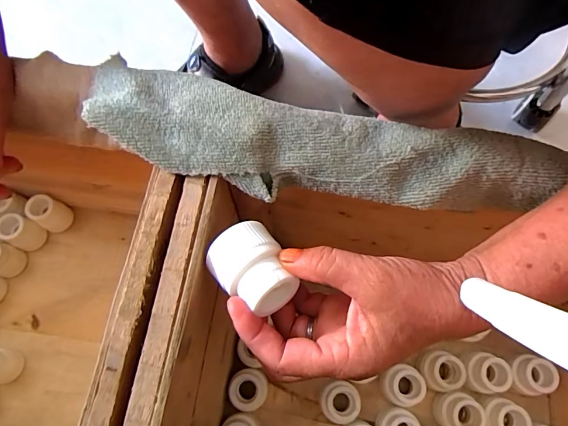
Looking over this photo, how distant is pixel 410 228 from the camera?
0.363m

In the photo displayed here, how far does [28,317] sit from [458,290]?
0.508m

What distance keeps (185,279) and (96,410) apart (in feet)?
0.264

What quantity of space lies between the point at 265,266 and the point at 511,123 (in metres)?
0.530

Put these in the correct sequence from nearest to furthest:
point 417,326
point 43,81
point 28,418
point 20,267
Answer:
point 417,326
point 43,81
point 28,418
point 20,267

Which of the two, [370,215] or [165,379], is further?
[370,215]

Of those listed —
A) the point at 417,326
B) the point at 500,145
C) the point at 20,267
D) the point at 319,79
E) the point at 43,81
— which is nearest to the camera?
the point at 417,326

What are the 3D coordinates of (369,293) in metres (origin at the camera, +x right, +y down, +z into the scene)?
(0.045, 0.042, 0.194)

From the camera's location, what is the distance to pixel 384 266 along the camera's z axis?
0.641 ft

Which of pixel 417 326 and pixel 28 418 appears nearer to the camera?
pixel 417 326

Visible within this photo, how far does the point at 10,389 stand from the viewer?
441 mm

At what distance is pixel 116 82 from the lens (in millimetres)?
257

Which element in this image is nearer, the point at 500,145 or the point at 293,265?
the point at 293,265

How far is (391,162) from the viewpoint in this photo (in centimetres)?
23.2

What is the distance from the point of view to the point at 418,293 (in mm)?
190

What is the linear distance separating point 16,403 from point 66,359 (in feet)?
0.234

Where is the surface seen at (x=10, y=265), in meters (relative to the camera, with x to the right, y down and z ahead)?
(-0.348, 0.067, 0.481)

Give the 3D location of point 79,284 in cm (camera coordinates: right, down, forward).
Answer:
(-26.2, 9.2, 48.5)

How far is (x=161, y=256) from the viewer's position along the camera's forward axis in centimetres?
22.6

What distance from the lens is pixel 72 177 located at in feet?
1.345

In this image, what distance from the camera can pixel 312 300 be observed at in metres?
0.257

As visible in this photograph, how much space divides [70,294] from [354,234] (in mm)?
366

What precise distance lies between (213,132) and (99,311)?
1.172ft
